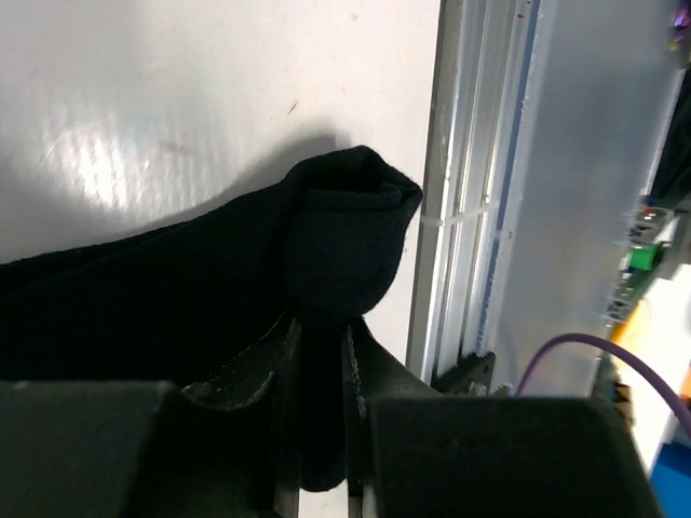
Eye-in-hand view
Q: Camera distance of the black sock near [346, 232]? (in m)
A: 0.124
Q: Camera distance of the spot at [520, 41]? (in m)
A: 0.218
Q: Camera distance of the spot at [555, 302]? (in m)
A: 0.403
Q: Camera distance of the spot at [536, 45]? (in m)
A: 0.224
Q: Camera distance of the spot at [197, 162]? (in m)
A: 0.114
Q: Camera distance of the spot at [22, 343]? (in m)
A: 0.091
